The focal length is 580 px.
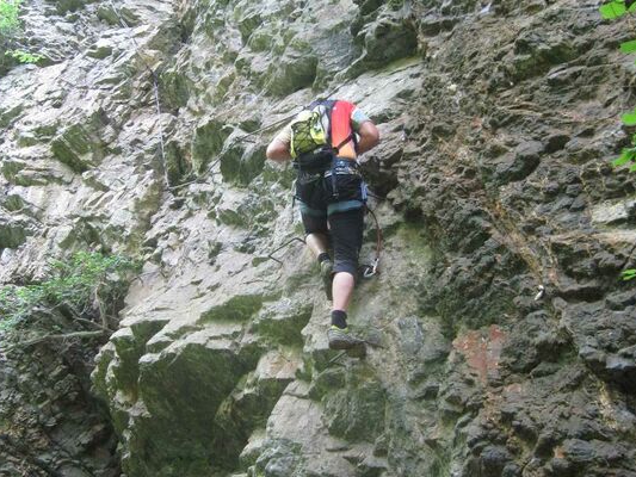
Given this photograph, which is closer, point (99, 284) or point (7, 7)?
point (99, 284)

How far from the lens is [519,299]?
3728 millimetres

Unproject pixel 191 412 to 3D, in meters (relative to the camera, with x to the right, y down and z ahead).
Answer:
(-1.46, 2.01, 6.64)

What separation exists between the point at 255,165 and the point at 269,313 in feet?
9.59

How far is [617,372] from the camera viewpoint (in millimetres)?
2930

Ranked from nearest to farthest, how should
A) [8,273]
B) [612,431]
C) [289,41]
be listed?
[612,431], [289,41], [8,273]

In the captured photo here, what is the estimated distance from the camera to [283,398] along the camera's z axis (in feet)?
17.2

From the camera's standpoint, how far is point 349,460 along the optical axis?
4.35m

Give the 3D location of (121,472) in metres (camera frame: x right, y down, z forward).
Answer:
(-2.97, 3.54, 8.64)

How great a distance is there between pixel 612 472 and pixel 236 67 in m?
8.76

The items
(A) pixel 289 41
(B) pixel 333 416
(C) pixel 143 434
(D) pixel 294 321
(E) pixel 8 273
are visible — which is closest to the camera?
(B) pixel 333 416

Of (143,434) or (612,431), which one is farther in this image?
(143,434)

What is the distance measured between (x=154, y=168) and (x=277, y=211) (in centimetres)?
476

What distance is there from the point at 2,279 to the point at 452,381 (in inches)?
418

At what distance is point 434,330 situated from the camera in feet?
14.4

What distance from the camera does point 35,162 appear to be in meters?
12.7

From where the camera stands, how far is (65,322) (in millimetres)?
9698

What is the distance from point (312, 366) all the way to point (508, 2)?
3663 mm

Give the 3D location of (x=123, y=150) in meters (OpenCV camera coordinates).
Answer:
(-4.06, -1.83, 11.95)

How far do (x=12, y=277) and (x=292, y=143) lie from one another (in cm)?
842

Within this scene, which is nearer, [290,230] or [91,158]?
[290,230]

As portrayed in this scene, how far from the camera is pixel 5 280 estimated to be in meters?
11.4

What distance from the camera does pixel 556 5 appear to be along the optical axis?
4609 millimetres
